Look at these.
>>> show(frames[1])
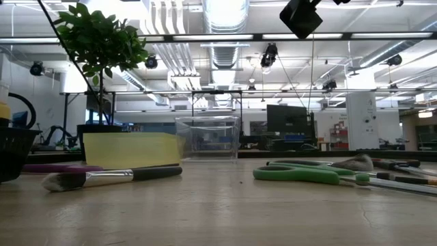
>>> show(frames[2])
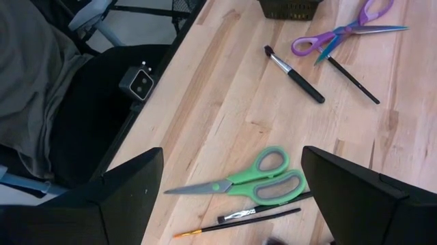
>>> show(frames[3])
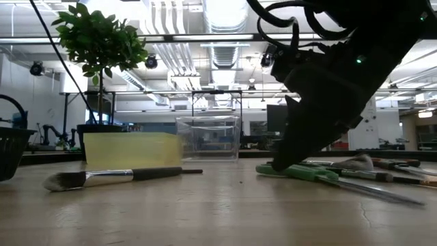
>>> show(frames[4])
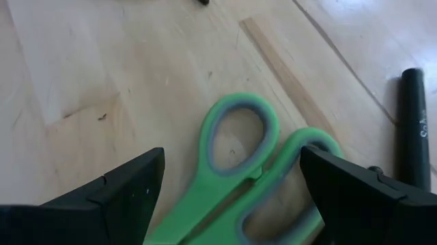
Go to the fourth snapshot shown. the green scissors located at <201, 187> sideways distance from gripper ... left 0.018 meters
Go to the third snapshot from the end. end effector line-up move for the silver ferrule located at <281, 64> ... right 0.093 meters, up 0.015 meters
